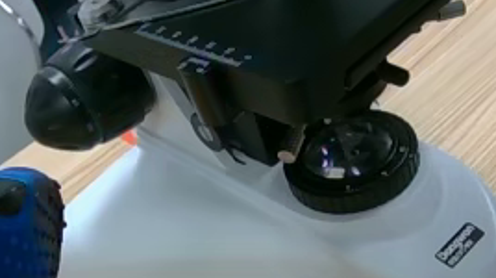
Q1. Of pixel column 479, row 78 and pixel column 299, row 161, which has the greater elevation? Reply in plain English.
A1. It's pixel column 299, row 161.

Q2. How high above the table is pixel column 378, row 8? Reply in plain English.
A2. Its height is 18.2cm.

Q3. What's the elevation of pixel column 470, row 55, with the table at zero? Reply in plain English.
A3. Its height is 0.0cm.

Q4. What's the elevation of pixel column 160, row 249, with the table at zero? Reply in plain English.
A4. It's 4.6cm up.

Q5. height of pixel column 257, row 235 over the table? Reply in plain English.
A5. Its height is 5.8cm.

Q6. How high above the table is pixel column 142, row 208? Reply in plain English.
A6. It's 5.6cm up.

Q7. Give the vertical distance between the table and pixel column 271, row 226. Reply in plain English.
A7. Its height is 6.1cm.

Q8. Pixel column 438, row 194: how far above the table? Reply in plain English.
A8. It's 6.3cm up.

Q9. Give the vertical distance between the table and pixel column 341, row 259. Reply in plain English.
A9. It's 5.9cm up.

